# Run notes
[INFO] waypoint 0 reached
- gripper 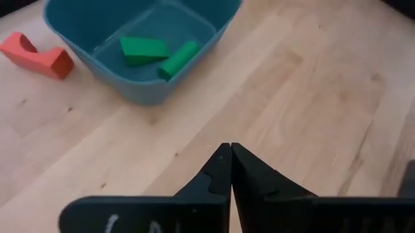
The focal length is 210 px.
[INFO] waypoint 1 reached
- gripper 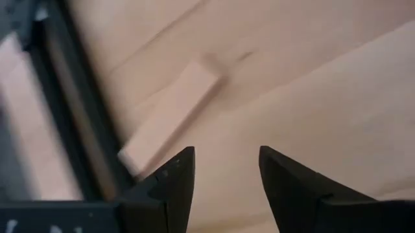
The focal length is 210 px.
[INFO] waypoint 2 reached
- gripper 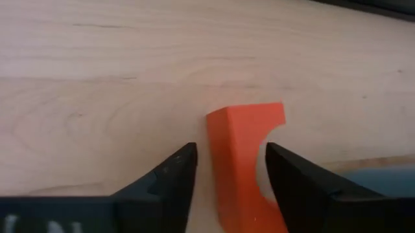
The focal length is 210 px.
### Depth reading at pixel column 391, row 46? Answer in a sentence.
The z-distance from the camera to pixel column 391, row 46 is 0.15 m.

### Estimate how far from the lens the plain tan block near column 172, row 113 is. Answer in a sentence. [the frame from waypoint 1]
The picture puts the plain tan block near column 172, row 113 at a depth of 0.18 m.

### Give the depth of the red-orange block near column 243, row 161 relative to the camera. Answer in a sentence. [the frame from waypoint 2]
Along the camera's viewing axis, the red-orange block near column 243, row 161 is 0.09 m out.

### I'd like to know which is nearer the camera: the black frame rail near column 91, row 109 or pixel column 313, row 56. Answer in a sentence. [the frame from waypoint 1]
The black frame rail near column 91, row 109 and pixel column 313, row 56 differ in depth, and the closer of them is pixel column 313, row 56.

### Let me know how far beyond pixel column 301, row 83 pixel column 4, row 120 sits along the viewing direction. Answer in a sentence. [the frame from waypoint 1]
The range offset of pixel column 4, row 120 beyond pixel column 301, row 83 is 0.13 m.

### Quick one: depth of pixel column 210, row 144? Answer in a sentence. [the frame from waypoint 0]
Measured from the camera, pixel column 210, row 144 is 0.26 m away.

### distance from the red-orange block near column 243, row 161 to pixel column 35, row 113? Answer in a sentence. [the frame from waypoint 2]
The distance separating the red-orange block near column 243, row 161 and pixel column 35, row 113 is roughly 0.09 m.

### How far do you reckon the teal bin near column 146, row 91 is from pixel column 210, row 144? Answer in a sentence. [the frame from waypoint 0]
Measured point to point, the teal bin near column 146, row 91 and pixel column 210, row 144 are 0.10 m apart.

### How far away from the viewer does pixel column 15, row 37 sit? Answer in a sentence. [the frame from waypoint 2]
The distance between the lens and pixel column 15, row 37 is 0.08 m.

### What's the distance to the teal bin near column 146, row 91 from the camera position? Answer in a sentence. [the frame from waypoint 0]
From the lens, the teal bin near column 146, row 91 is about 0.21 m away.

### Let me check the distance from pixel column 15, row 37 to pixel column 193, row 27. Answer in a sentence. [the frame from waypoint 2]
The Euclidean distance from pixel column 15, row 37 to pixel column 193, row 27 measures 0.08 m.

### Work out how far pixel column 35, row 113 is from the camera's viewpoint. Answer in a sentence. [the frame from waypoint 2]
The z-distance from the camera to pixel column 35, row 113 is 0.08 m.

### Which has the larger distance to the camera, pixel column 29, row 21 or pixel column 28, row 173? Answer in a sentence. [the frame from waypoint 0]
Out of pixel column 29, row 21 and pixel column 28, row 173, the one further from the camera is pixel column 29, row 21.

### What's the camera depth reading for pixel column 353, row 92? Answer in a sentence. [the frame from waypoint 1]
The distance between the lens and pixel column 353, row 92 is 0.14 m.

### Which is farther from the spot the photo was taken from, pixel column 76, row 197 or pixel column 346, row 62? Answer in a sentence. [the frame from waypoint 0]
Comparing pixel column 346, row 62 and pixel column 76, row 197, the more distant object is pixel column 346, row 62.

